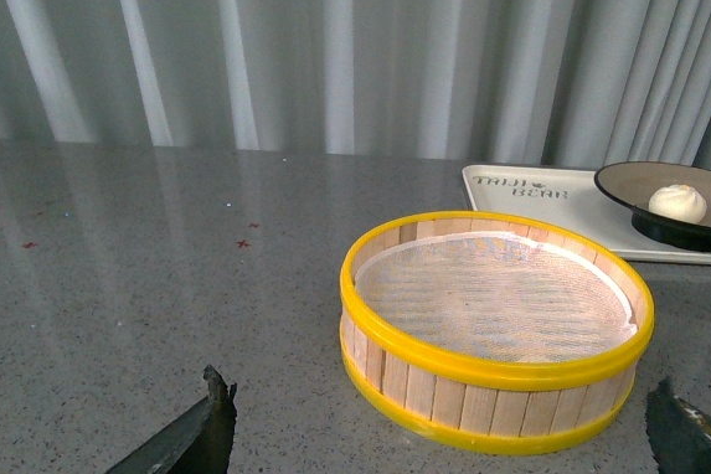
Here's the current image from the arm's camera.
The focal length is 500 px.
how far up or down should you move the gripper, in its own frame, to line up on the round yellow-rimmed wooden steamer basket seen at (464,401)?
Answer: Down 120 mm.
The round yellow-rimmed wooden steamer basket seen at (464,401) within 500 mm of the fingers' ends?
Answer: Yes.
